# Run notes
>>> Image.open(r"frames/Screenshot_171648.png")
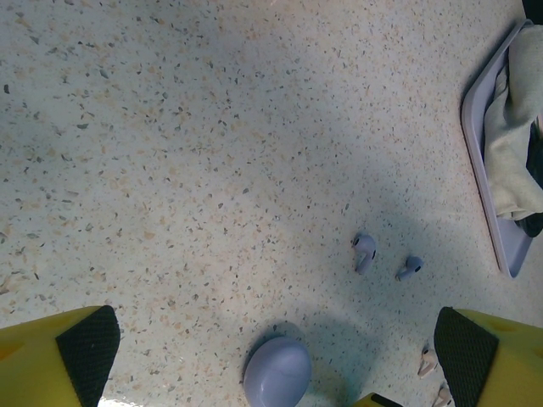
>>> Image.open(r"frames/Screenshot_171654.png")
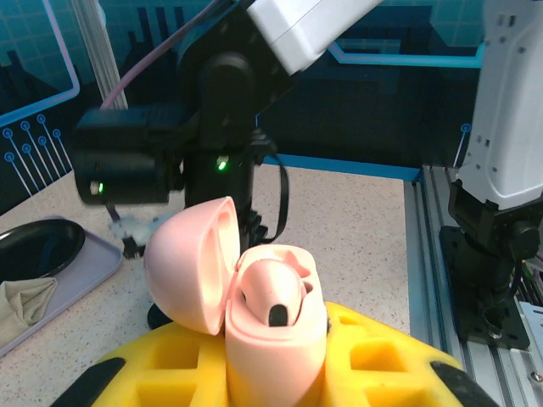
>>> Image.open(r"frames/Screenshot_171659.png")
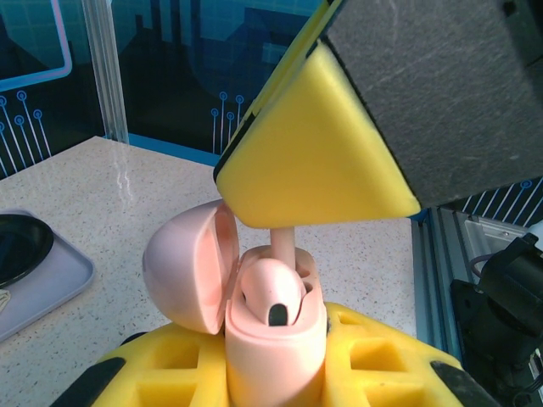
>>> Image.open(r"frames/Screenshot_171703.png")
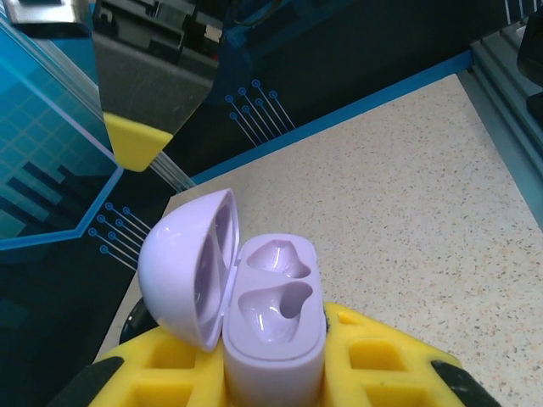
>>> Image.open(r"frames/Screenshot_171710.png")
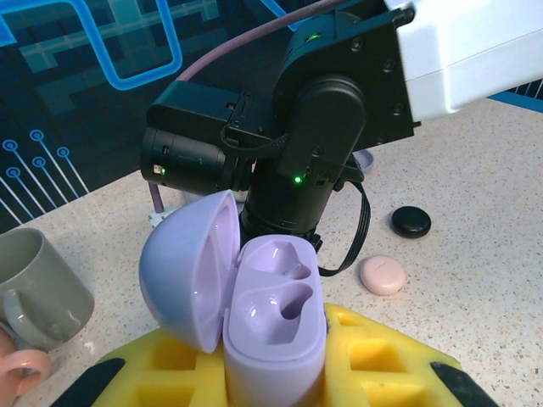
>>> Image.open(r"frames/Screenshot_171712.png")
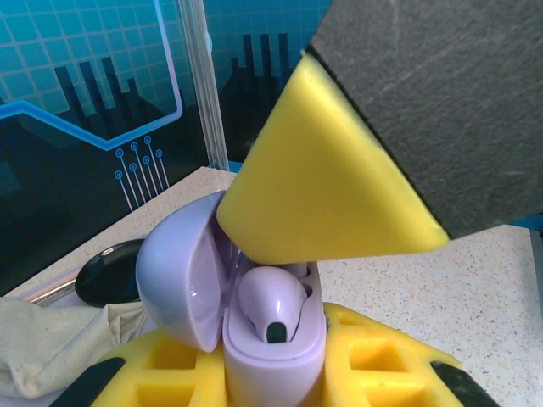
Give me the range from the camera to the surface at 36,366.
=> 0.366 metres
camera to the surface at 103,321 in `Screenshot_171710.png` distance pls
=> 0.385 metres
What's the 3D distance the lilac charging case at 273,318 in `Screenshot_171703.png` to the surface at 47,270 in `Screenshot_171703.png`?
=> 0.665 metres
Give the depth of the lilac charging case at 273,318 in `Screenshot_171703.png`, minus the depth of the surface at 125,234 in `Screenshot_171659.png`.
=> -0.423 metres
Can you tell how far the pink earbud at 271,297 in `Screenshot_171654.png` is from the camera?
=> 0.059 metres
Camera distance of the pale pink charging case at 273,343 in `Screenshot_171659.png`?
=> 0.055 metres
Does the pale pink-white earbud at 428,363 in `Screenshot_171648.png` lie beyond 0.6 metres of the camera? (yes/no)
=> No
